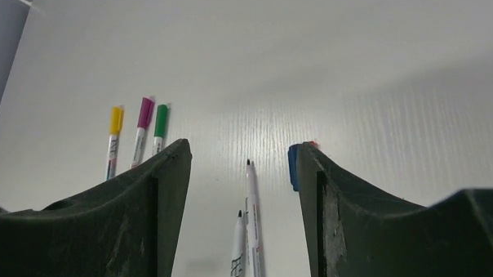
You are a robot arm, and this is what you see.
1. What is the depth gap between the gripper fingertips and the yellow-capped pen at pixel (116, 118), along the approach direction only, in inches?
7.5 in
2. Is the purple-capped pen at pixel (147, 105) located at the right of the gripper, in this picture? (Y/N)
N
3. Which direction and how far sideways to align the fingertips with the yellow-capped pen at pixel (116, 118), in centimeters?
19.2 cm to the left
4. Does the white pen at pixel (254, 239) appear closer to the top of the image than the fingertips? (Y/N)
N
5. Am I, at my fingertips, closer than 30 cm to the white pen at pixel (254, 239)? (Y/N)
Y
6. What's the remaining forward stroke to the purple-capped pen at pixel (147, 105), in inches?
7.4 in
